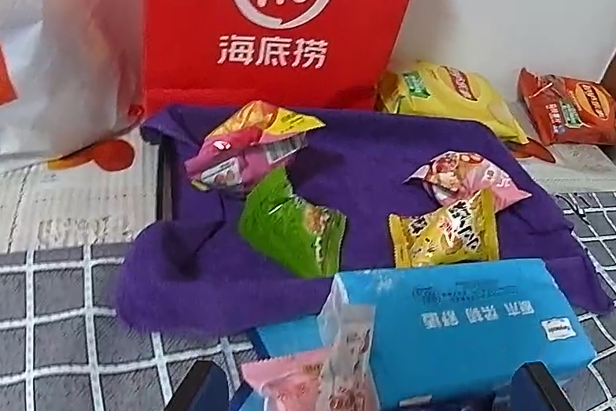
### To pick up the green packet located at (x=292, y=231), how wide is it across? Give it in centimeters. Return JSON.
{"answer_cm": 4.8}

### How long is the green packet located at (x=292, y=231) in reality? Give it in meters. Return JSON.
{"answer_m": 0.081}

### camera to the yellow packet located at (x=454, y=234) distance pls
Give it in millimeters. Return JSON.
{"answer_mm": 353}

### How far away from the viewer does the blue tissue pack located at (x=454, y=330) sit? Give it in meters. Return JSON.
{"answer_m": 0.265}

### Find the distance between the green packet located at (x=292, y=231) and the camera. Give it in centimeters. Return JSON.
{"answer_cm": 31.3}

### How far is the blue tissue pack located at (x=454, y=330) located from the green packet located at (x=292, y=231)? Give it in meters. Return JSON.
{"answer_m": 0.122}

